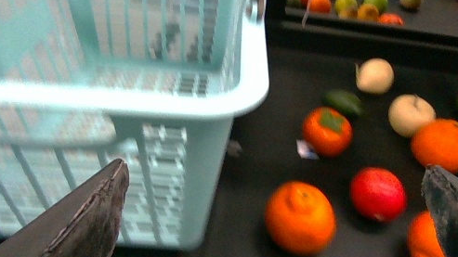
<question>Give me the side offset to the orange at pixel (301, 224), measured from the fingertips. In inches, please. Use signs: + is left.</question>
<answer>-2.7</answer>
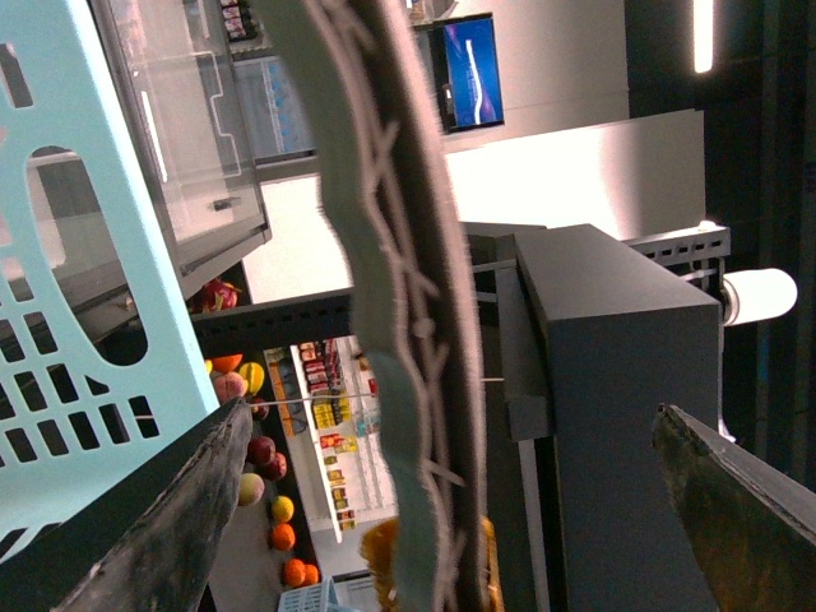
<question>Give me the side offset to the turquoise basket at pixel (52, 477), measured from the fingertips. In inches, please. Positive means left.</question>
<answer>+7.5</answer>
